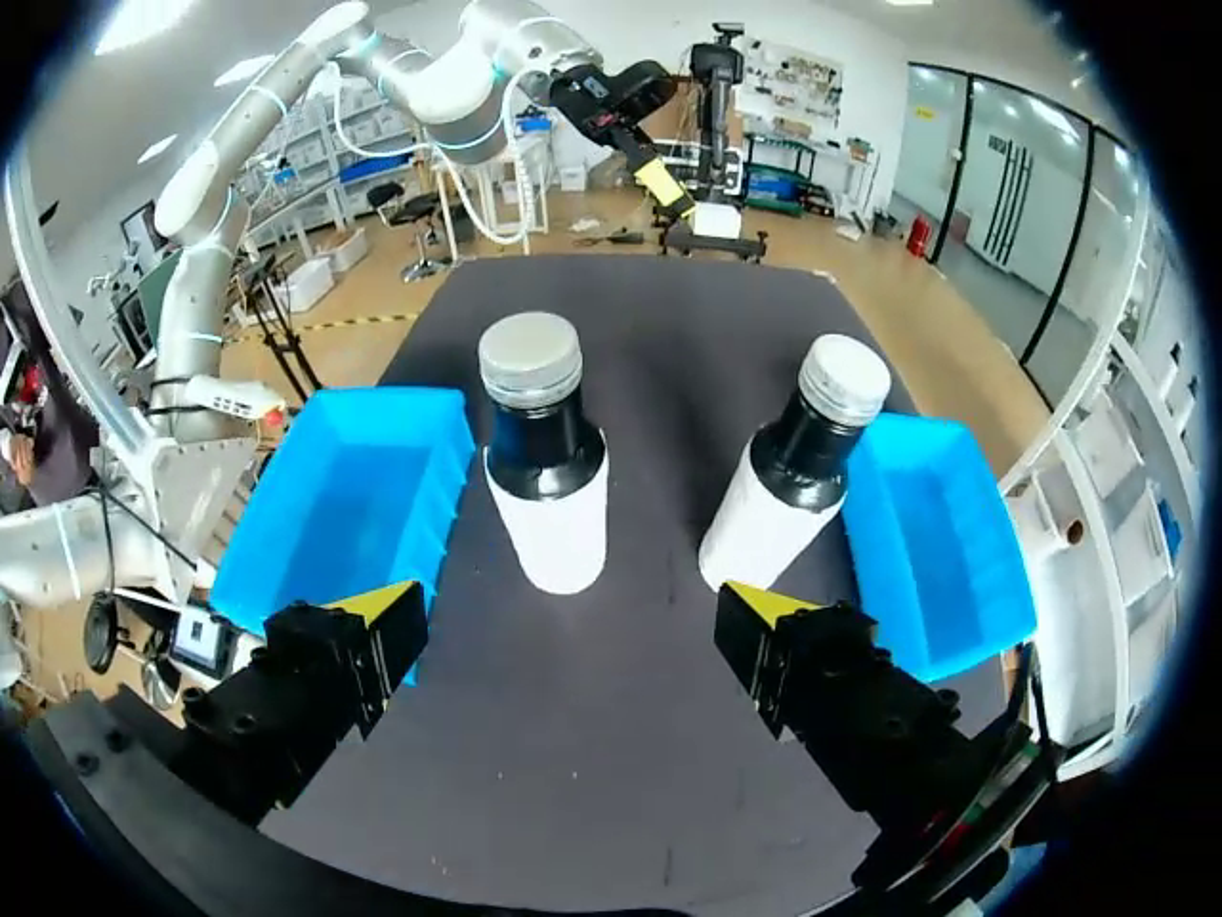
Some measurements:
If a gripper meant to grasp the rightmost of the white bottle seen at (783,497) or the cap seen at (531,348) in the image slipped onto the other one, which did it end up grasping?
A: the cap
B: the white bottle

A

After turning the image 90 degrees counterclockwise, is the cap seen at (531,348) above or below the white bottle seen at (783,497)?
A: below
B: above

A

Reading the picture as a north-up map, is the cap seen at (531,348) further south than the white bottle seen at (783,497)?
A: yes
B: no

B

